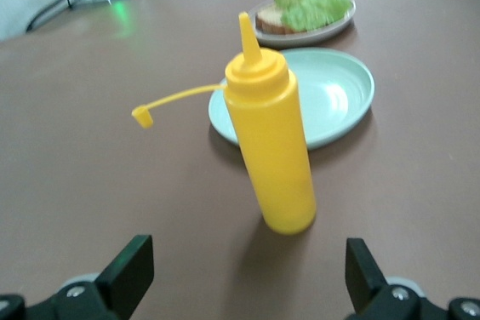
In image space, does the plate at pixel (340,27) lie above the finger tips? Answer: Yes
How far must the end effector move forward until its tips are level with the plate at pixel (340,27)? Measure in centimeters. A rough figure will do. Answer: Approx. 38 centimeters
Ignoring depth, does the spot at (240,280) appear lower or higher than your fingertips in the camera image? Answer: Lower
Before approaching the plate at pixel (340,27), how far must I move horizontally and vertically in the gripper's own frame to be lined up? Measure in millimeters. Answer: Right by 119 millimeters and up by 172 millimeters
